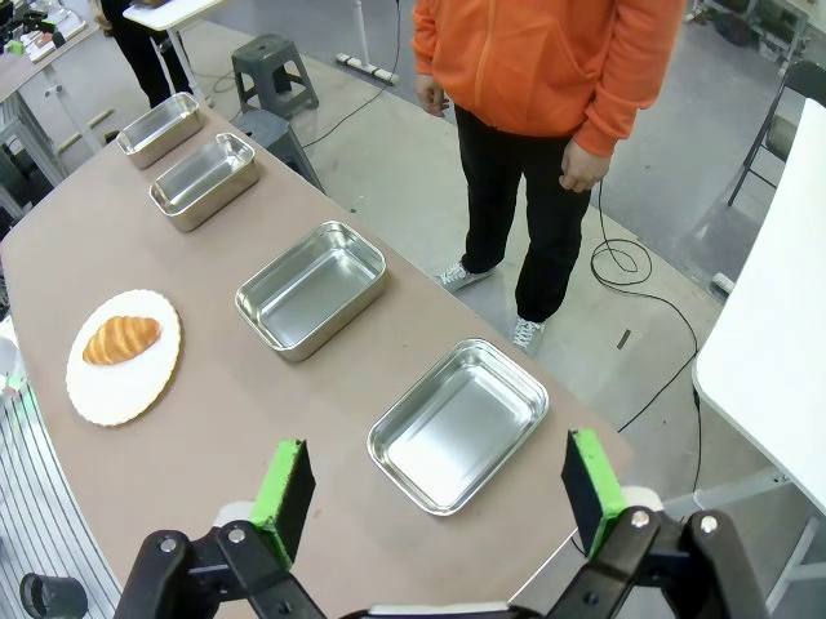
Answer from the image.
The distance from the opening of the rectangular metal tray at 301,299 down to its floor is 0.050 m.
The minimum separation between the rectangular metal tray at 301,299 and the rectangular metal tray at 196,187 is 0.191 m.
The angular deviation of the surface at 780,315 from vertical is 89°.
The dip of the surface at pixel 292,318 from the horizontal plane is 2°.
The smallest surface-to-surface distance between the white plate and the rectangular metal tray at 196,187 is 0.116 m.
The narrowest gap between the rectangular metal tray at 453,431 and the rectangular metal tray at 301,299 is 0.125 m.
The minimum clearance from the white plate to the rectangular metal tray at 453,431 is 0.301 m.
